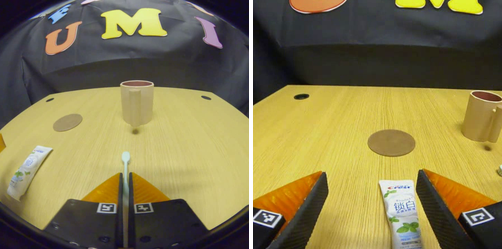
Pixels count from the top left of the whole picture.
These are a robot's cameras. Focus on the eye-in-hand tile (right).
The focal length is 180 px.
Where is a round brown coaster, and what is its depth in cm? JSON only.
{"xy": [391, 142], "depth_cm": 32.0}
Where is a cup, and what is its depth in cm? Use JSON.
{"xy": [484, 116], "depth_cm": 29.0}
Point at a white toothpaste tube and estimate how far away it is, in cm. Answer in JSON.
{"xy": [402, 223], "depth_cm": 14.9}
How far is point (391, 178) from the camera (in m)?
0.23
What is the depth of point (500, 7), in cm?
48.3
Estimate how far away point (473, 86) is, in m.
0.64
